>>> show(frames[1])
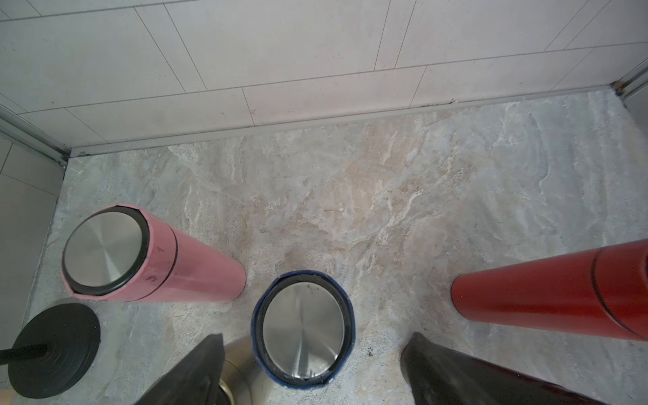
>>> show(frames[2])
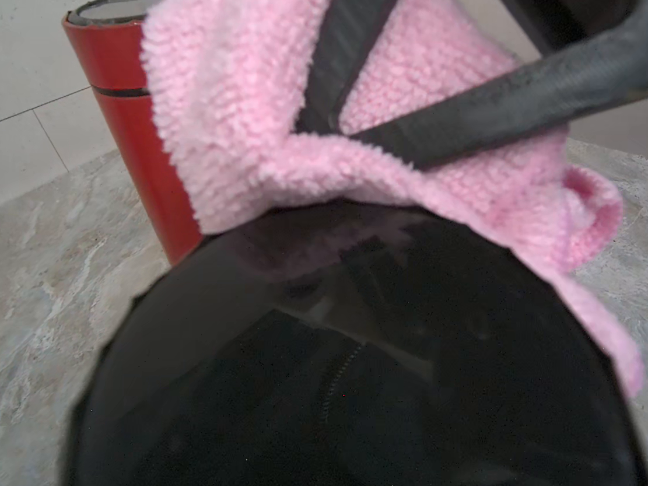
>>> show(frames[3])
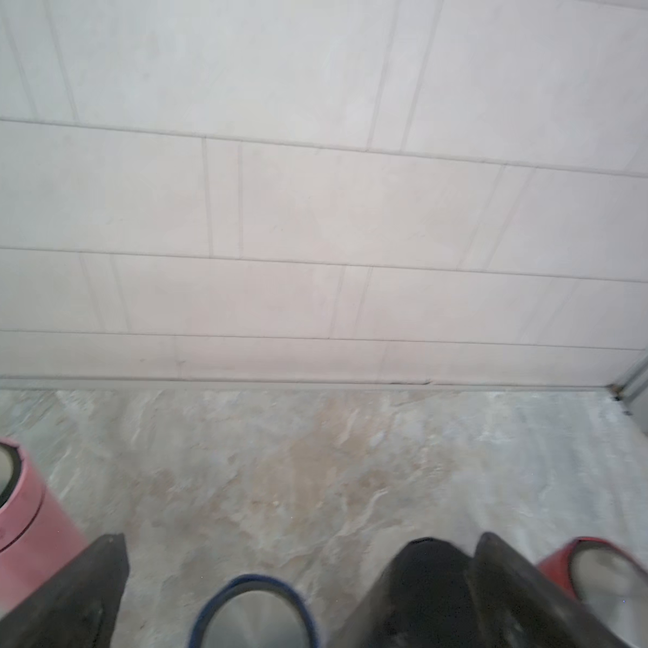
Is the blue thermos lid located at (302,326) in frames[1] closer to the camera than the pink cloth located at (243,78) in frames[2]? no
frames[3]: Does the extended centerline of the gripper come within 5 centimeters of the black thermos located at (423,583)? no
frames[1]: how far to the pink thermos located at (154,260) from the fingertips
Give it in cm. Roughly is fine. 13
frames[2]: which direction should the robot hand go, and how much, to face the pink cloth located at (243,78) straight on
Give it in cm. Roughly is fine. 2 to the left, 8 up
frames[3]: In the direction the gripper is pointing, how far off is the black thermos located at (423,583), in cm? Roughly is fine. 5
